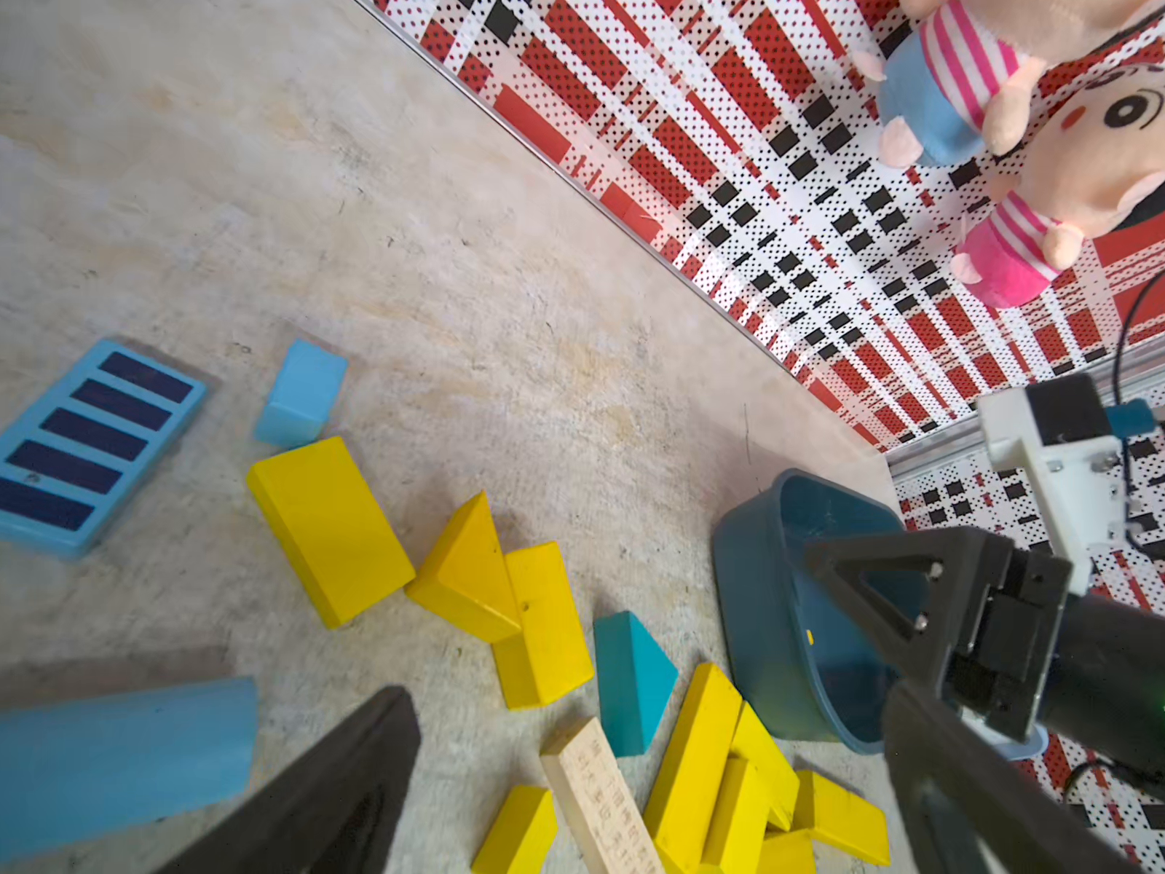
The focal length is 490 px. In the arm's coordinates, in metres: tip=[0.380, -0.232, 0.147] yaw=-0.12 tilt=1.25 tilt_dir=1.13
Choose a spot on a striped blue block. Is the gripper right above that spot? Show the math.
Striped blue block: pixel (127, 402)
Spot straight below the gripper: (380, 765)
Error right in the image ≈ -0.110 m
Error up in the image ≈ 0.082 m
Image right, in the arm's axes = (cos(yaw), sin(yaw)) = (cos(-0.12), sin(-0.12)) = (0.993, -0.120)
Image up, in the arm's axes = (-sin(yaw), cos(yaw)) = (0.120, 0.993)
Move = error right × image right + error up × image up = -0.110 × (0.993, -0.120) + 0.082 × (0.120, 0.993) = (-0.099, 0.095) m
Goal = tip + move = (0.380, -0.232) + (-0.099, 0.095) = (0.281, -0.137) m
Length of the move = √((-0.099)² + 0.095²) = 0.137 m
Lined up (within 0.02 m)? 0.137 ≥ 0.02, so no
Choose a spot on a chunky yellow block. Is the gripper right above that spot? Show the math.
Chunky yellow block: pixel (327, 520)
Spot straight below the gripper: (380, 765)
Error right in the image ≈ -0.046 m
Error up in the image ≈ 0.067 m
Image right, in the arm's axes = (cos(yaw), sin(yaw)) = (cos(-0.12), sin(-0.12)) = (0.993, -0.120)
Image up, in the arm's axes = (-sin(yaw), cos(yaw)) = (0.120, 0.993)
Move = error right × image right + error up × image up = -0.046 × (0.993, -0.120) + 0.067 × (0.120, 0.993) = (-0.038, 0.072) m
Goal = tip + move = (0.380, -0.232) + (-0.038, 0.072) = (0.342, -0.160) m
Length of the move = √((-0.038)² + 0.072²) = 0.081 m
Lined up (within 0.02 m)? 0.081 ≥ 0.02, so no
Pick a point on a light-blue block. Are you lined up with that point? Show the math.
Light-blue block: pixel (637, 675)
Spot straight below the gripper: (380, 765)
Error right in the image ≈ 0.094 m
Error up in the image ≈ 0.038 m
Image right, in the arm's axes = (cos(yaw), sin(yaw)) = (cos(-0.12), sin(-0.12)) = (0.993, -0.120)
Image up, in the arm's axes = (-sin(yaw), cos(yaw)) = (0.120, 0.993)
Move = error right × image right + error up × image up = 0.094 × (0.993, -0.120) + 0.038 × (0.120, 0.993) = (0.098, 0.026) m
Goal = tip + move = (0.380, -0.232) + (0.098, 0.026) = (0.478, -0.206) m
Length of the move = √(0.098² + 0.026²) = 0.101 m
Lined up (within 0.02 m)? 0.101 ≥ 0.02, so no
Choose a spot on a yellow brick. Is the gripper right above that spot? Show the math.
Yellow brick: pixel (540, 660)
Spot straight below the gripper: (380, 765)
Error right in the image ≈ 0.042 m
Error up in the image ≈ 0.035 m
Image right, in the arm's axes = (cos(yaw), sin(yaw)) = (cos(-0.12), sin(-0.12)) = (0.993, -0.120)
Image up, in the arm's axes = (-sin(yaw), cos(yaw)) = (0.120, 0.993)
Move = error right × image right + error up × image up = 0.042 × (0.993, -0.120) + 0.035 × (0.120, 0.993) = (0.046, 0.030) m
Goal = tip + move = (0.380, -0.232) + (0.046, 0.030) = (0.426, -0.202) m
Length of the move = √(0.046² + 0.030²) = 0.055 m
Lined up (within 0.02 m)? 0.055 ≥ 0.02, so no
